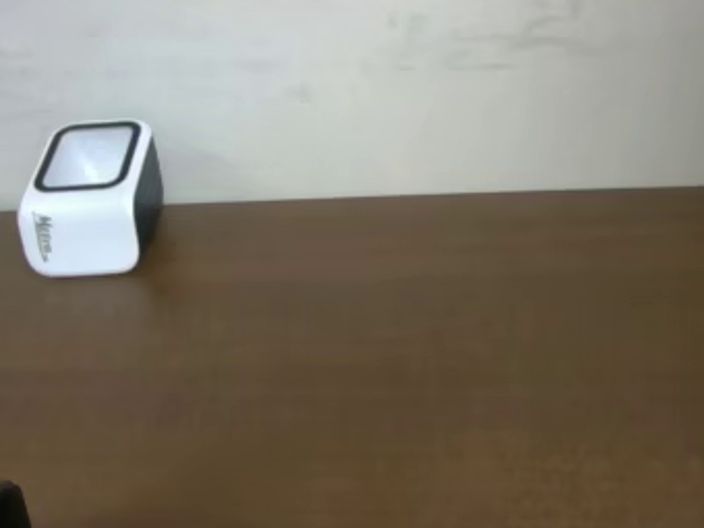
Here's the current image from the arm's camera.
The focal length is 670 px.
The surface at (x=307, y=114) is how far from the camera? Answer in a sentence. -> That's 23.7 inches.
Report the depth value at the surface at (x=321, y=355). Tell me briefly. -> Close to 16.4 inches.
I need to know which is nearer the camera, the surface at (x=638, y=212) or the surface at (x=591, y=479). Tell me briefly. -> Should be the surface at (x=591, y=479).
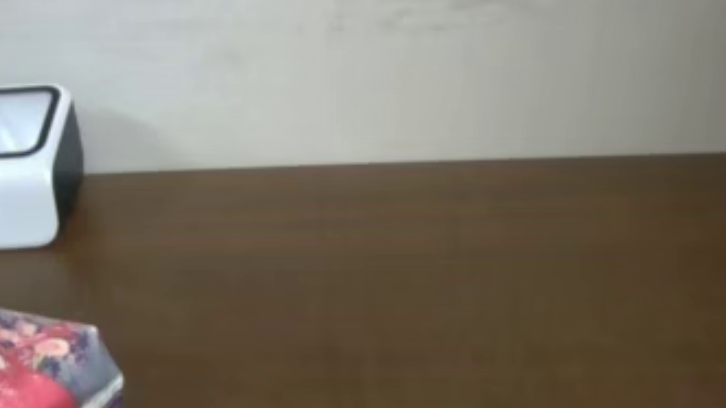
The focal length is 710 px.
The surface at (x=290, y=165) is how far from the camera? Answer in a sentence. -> That's 25.1 inches.
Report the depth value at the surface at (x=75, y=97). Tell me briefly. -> Close to 23.6 inches.
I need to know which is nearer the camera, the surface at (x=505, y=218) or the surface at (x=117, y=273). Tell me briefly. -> Should be the surface at (x=117, y=273).
